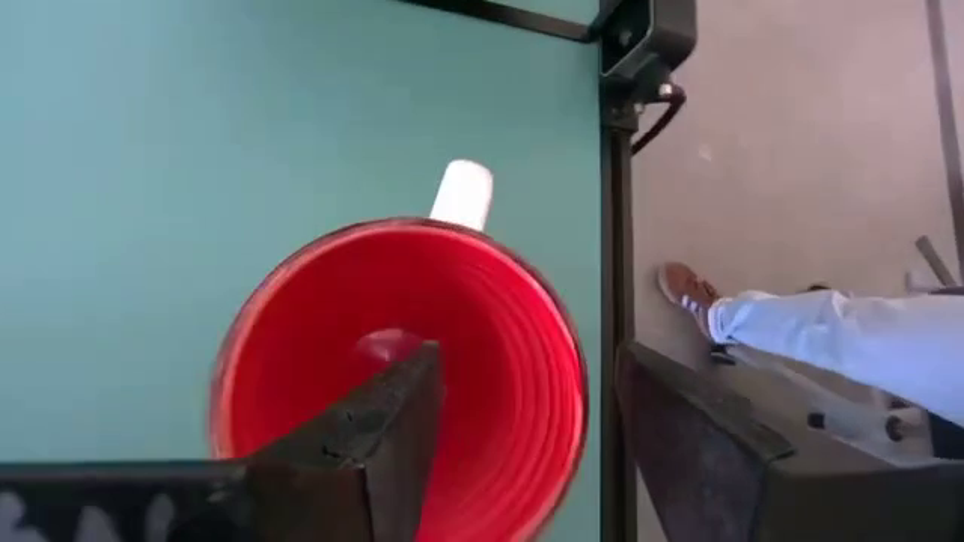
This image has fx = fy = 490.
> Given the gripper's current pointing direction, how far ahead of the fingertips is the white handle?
About 0.139 m.
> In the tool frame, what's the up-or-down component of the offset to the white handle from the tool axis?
Up: 0.013 m.
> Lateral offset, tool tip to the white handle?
Left: 0.023 m.
